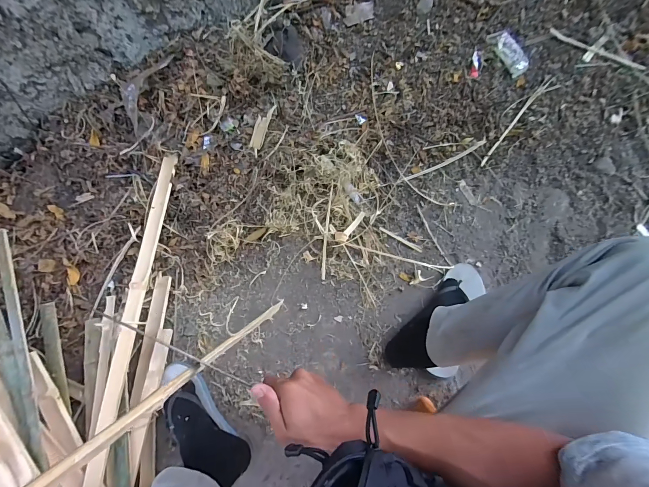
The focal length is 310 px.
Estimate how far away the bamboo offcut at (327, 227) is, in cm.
73.1
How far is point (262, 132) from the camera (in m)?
0.729
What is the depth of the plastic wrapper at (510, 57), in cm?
82.4
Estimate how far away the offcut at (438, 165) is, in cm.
79.5
